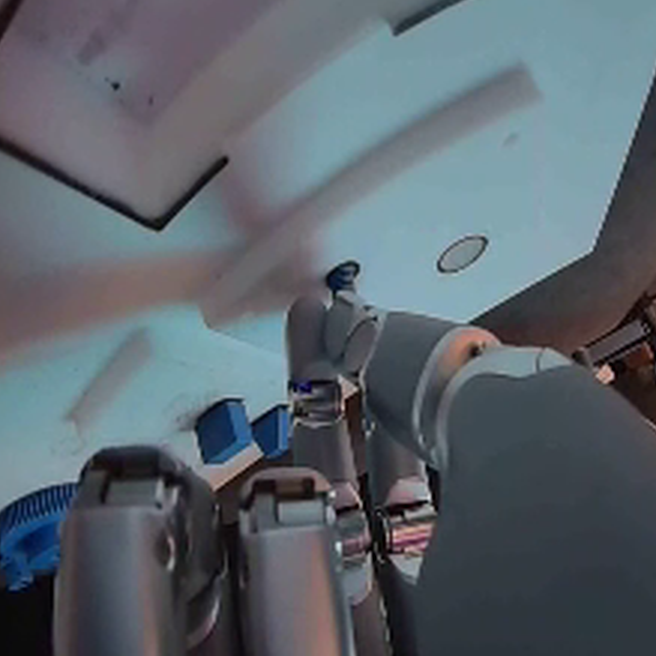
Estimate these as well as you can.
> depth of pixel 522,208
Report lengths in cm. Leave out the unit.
15.1
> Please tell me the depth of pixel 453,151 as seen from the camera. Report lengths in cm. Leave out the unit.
10.8
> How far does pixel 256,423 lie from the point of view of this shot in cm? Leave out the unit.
20.9
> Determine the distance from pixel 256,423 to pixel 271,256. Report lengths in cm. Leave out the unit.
10.7
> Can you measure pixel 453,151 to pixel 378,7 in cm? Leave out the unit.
5.8
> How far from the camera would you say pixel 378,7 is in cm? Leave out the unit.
5.7
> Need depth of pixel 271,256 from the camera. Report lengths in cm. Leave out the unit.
12.0
